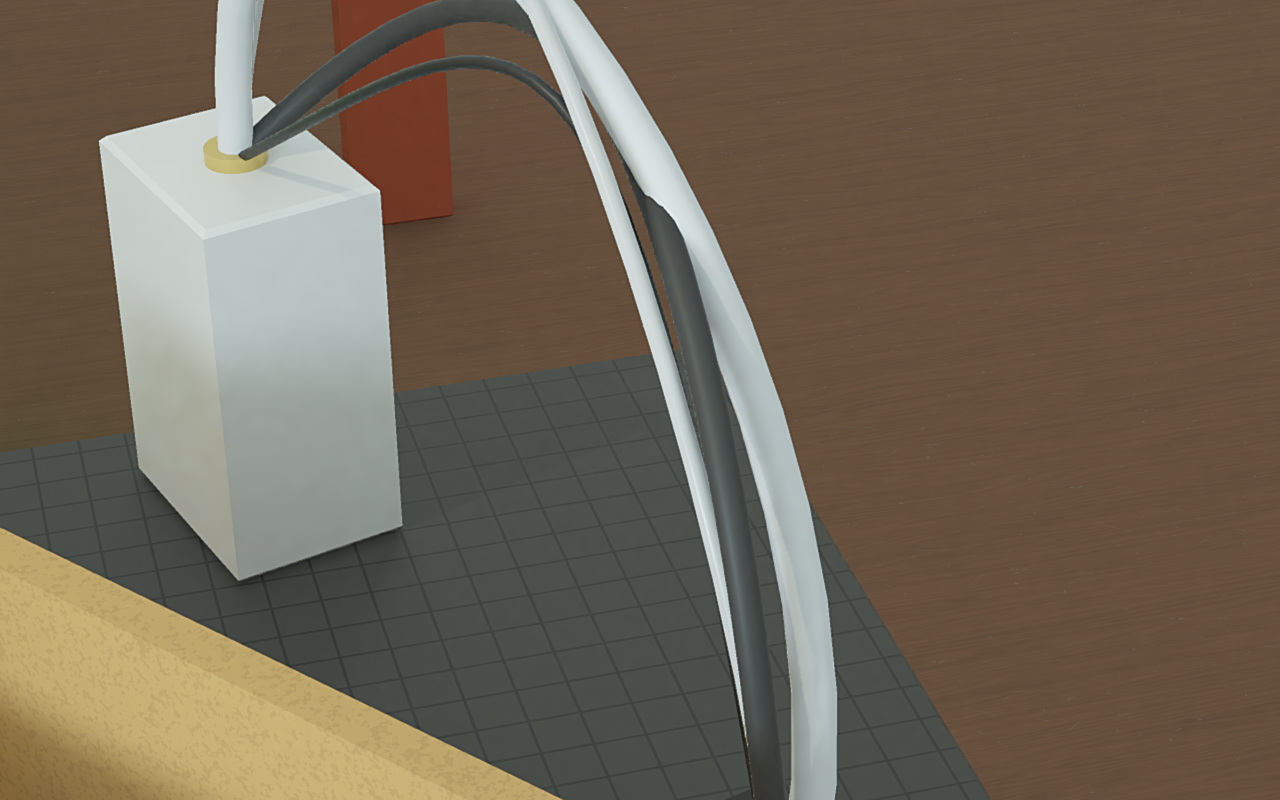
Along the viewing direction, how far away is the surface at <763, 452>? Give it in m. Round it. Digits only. 0.7
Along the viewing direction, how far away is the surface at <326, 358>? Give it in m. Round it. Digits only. 0.9
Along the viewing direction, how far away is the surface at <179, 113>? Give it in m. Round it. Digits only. 3.2
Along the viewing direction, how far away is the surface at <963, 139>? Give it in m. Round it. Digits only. 3.1
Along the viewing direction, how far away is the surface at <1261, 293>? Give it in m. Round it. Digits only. 2.8
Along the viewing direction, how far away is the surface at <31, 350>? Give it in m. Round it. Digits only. 2.7
